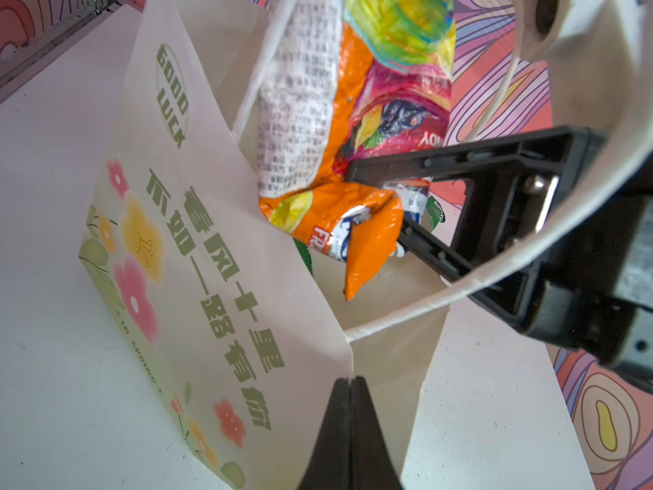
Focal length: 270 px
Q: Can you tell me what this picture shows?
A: A black gripper is holding a colorful crinkly packet at the opening of a white floral paper bag on a white surface, with a swirly patterned background.
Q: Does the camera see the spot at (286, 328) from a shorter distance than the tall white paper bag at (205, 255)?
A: Yes
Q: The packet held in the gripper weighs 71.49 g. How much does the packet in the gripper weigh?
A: The packet weighs 71.49 g.
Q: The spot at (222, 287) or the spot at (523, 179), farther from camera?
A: The spot at (222, 287) is further away.
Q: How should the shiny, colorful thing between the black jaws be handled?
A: Grip it gently but securely so the thin wrapper doesn't tear or slip.
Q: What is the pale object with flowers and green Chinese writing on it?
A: It is a paper gift or carrier bag with handles.
